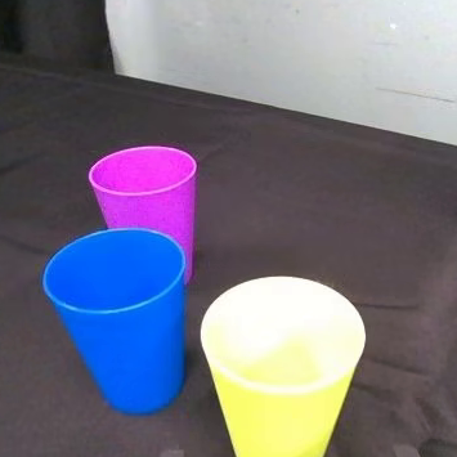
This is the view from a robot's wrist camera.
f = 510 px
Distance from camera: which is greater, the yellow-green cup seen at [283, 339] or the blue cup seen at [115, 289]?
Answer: The blue cup.
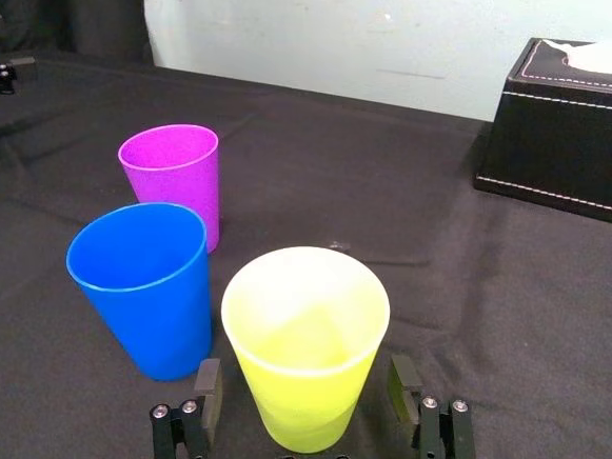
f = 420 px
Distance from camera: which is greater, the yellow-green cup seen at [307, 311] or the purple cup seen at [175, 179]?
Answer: The purple cup.
